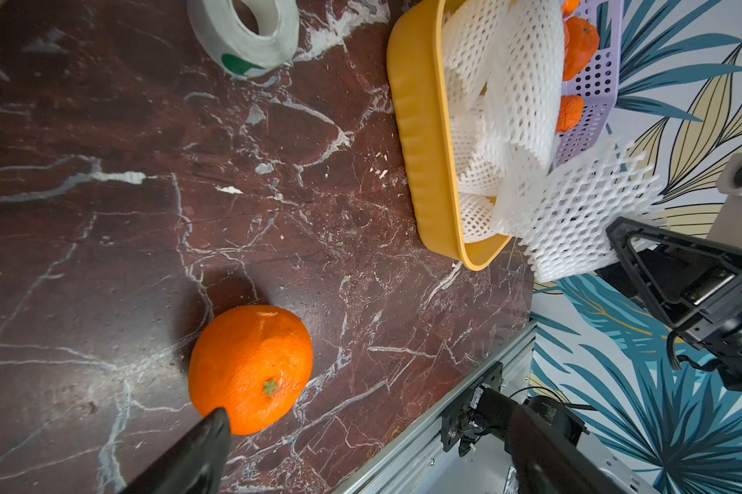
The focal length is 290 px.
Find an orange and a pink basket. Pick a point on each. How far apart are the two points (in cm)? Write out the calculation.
Orange: at (251, 358), depth ≈ 16.3 cm
Pink basket: at (593, 84), depth ≈ 55.0 cm
Difference across the image ≈ 61.5 cm
Depth difference = 55.0 − 16.3 = 38.7 cm
Total distance = √(difference across the image² + depth difference²) = √(61.5² + 38.7²) = 72.7 cm
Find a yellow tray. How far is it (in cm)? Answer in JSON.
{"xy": [414, 47], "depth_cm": 22.1}
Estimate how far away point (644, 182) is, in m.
0.221
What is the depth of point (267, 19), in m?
0.172
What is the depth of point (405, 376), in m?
0.363
